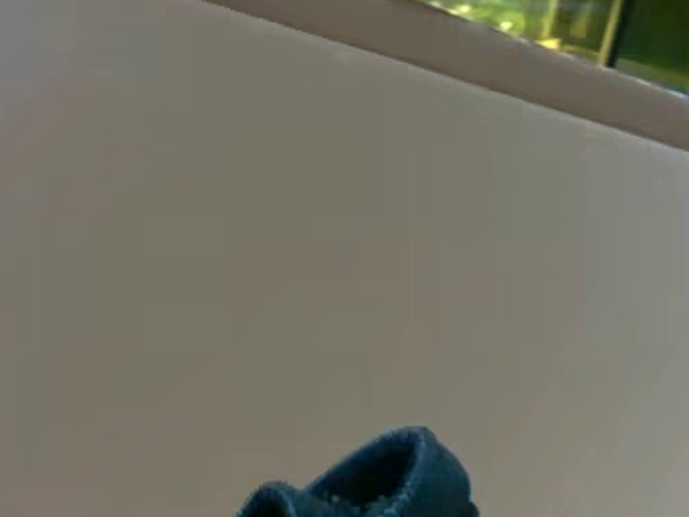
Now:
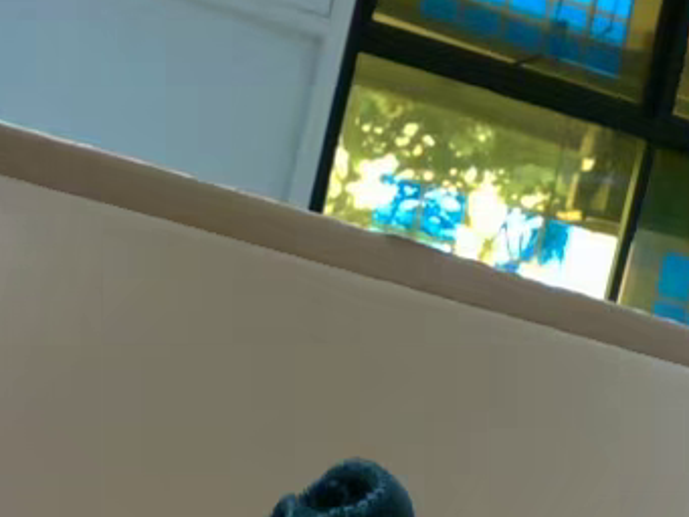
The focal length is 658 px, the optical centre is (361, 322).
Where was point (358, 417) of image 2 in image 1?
[355, 225]
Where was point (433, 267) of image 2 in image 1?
[444, 34]
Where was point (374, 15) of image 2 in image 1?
out of view
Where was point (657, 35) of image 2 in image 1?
out of view
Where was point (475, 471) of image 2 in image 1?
[488, 285]
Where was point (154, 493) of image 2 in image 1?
[121, 322]
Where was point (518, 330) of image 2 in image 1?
[539, 117]
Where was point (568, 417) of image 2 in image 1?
[591, 221]
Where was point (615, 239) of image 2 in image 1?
hidden
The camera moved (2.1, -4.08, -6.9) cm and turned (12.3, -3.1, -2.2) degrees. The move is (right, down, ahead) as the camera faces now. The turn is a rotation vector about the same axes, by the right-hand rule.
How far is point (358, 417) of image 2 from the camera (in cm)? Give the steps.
In image 1: (355, 225)
Lens distortion: small
Without the rotation = (355, 225) rotated by (-12.3, 3.1, 2.2) degrees = (392, 368)
Shift in y = 368 - 417 = -49 px
Pixels from centre = 368 - 322 = 46 px
Depth = (focal length × move down - pixels from centre × move ahead) / shift = (658 × (-4.08) - 46 × (-6.9)) / (-49) = (-2684.64 - (-317.4)) / (-49) = -2367.24 / (-49) = 48.3 cm
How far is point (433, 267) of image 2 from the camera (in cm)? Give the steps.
In image 1: (444, 34)
Lens distortion: small
Without the rotation = (444, 34) rotated by (-12.3, 3.1, 2.2) degrees = (482, 192)
Shift in y = 192 - 267 = -75 px
Pixels from centre = 192 - 322 = -130 px
Depth = (focal length × move down - pixels from centre × move ahead) / shift = (658 × (-4.08) - (-130) × (-6.9)) / (-75) = (-2684.64 - 897) / (-75) = -3581.64 / (-75) = 47.8 cm
